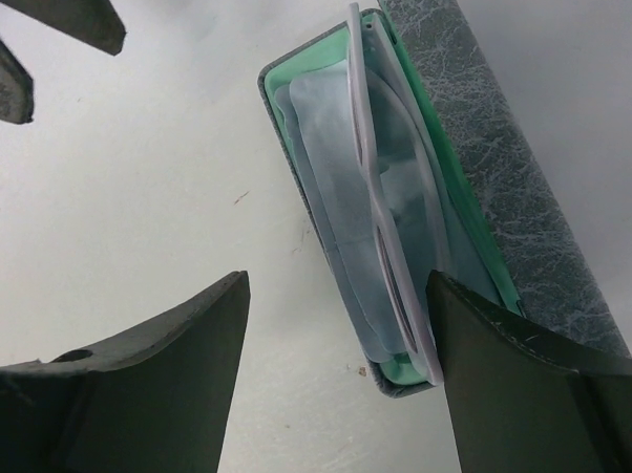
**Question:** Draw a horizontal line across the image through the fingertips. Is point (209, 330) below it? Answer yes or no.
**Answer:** yes

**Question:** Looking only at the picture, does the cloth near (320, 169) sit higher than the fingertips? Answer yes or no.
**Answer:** yes

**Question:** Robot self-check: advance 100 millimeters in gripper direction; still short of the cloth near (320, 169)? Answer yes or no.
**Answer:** no

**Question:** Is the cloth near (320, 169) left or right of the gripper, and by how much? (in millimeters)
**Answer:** left 8 millimeters

